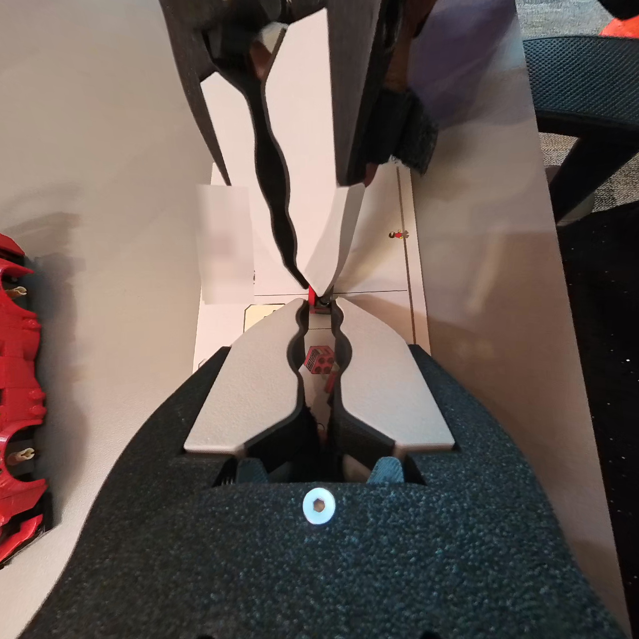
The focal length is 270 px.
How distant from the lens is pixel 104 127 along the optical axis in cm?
19.2

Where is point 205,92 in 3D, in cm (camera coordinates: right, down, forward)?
(-4.5, -8.9, 10.5)

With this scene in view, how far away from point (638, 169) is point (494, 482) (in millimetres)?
1488

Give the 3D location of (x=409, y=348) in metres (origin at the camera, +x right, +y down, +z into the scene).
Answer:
(0.031, 0.010, 0.094)

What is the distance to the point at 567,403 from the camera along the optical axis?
0.425 ft

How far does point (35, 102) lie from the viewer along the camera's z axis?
0.662ft

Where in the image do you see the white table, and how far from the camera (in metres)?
(103,121), 0.193 metres

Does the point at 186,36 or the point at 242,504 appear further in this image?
the point at 186,36

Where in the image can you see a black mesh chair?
(588,87)

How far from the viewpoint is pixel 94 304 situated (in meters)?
0.158

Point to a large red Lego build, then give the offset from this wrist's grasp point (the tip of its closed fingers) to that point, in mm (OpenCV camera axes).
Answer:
[20,380], offset (-151, 40, -9)

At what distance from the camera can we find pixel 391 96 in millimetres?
83

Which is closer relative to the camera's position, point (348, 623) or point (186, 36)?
point (348, 623)

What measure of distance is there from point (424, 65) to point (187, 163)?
0.586 ft

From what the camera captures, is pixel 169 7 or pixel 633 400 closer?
pixel 169 7

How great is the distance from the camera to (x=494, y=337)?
14.0 cm

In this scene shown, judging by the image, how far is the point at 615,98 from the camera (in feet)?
0.689

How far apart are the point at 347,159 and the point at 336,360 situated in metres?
0.071

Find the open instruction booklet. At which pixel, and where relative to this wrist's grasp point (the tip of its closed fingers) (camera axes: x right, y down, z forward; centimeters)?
(373, 262), offset (3.1, -2.4, 1.0)

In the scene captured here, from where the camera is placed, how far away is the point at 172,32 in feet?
0.333

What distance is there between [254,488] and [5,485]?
14.2cm
